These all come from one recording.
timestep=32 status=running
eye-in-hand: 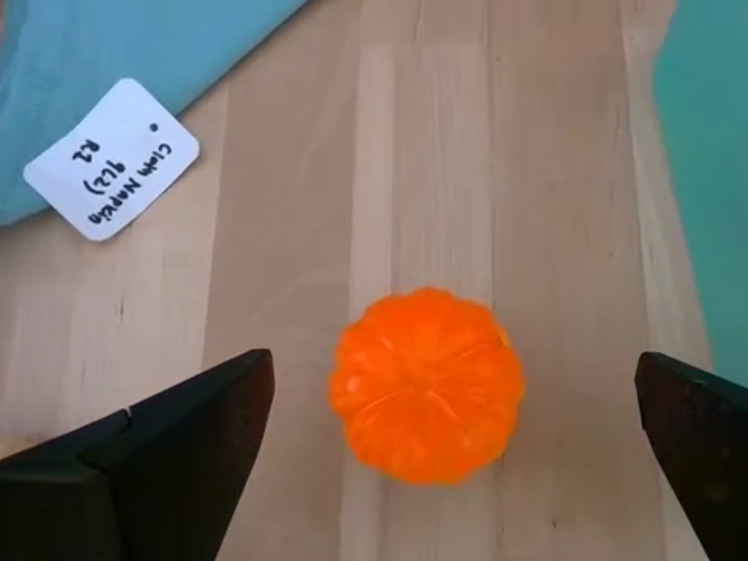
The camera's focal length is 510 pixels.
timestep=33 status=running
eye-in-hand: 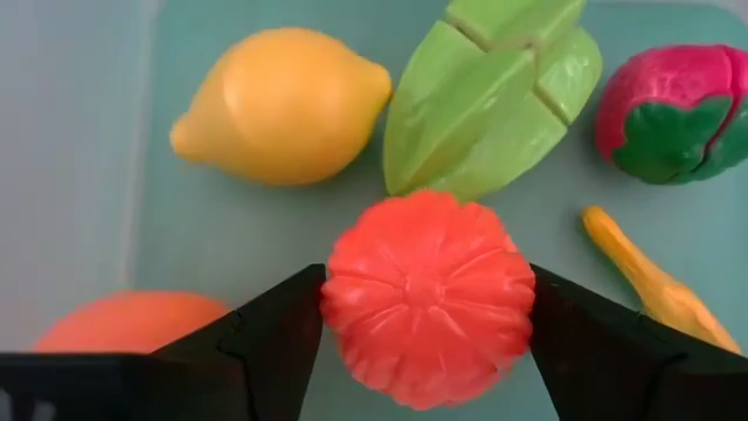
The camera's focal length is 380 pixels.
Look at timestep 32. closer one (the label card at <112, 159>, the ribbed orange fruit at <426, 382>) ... ribbed orange fruit
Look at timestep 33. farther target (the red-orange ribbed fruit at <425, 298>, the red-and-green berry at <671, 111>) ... red-and-green berry
